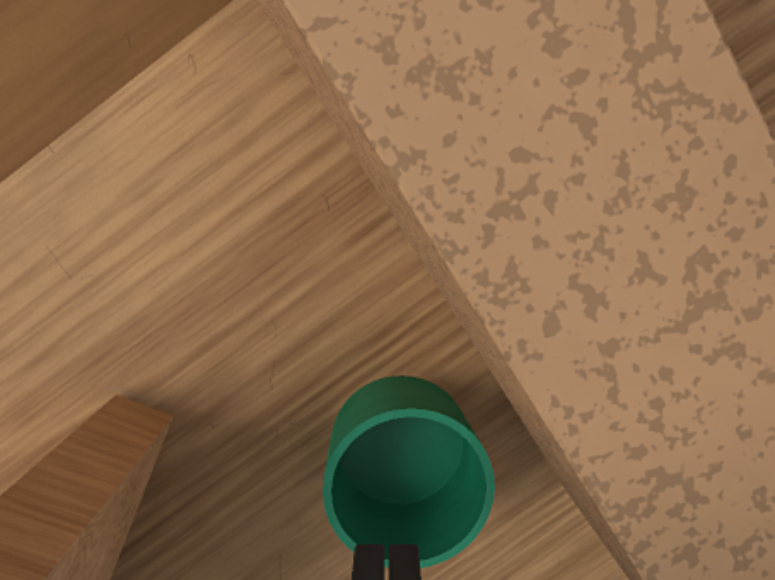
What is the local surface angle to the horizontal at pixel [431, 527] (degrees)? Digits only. 88
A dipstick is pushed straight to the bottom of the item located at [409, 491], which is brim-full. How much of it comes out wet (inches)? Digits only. 1.4
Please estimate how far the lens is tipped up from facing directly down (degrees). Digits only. 9
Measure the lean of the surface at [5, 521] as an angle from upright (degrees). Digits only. 0
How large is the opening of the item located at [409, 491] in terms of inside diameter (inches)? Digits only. 1.8
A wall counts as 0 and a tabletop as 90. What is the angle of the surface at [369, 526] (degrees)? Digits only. 2
